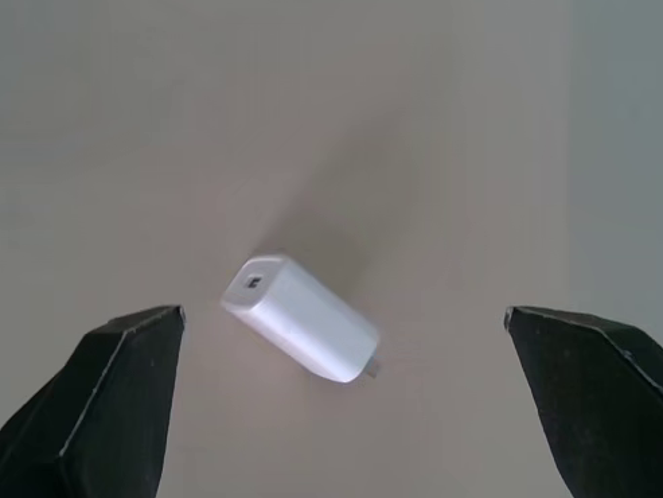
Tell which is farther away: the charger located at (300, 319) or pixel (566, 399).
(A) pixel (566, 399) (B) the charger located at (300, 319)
B
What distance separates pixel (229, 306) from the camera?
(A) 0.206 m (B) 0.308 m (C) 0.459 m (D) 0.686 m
A
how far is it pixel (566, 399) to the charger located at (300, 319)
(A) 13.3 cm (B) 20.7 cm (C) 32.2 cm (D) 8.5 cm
A
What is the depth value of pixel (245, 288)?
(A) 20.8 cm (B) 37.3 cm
A
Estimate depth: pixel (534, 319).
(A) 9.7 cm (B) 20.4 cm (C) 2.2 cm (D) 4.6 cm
A
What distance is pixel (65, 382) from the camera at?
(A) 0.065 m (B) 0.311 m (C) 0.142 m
A
